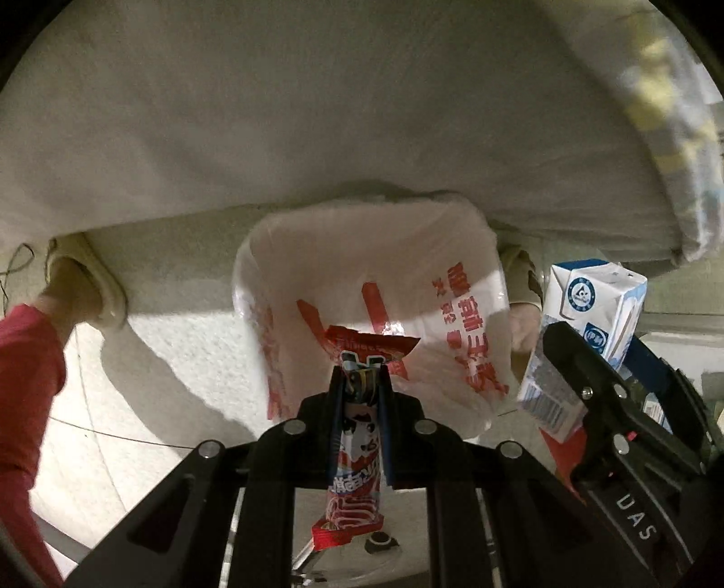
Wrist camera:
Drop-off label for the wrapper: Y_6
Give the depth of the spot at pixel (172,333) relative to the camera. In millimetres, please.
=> 362 mm
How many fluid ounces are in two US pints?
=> Two US pints contain 32 US fluid ounces.
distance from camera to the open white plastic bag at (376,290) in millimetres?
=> 394 mm
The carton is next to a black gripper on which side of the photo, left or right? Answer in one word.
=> Right
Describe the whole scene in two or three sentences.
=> A black gripper holds up a shiny packaged item in front of a bin lined with a white plastic bag that has red printing. A second black gripper at the right is by a blue and white carton. A person's feet in light-coloured shoes are on the pale floor, and grey fabric hangs across the top of the view.
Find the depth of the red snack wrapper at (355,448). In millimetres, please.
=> 103 mm
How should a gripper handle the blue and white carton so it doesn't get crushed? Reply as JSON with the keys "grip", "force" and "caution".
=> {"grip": "hold it by two opposite flat sides", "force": "gentle", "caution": "keep it upright in case there is liquid inside"}
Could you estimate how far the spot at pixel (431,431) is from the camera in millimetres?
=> 73 mm
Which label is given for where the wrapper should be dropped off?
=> The wrapper should be dropped off at Y_6.
